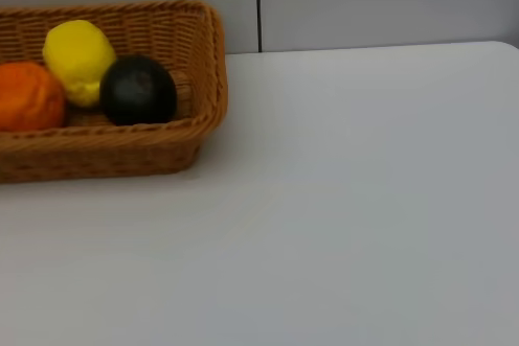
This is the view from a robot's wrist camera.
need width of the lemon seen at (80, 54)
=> Close to 5.4 cm.
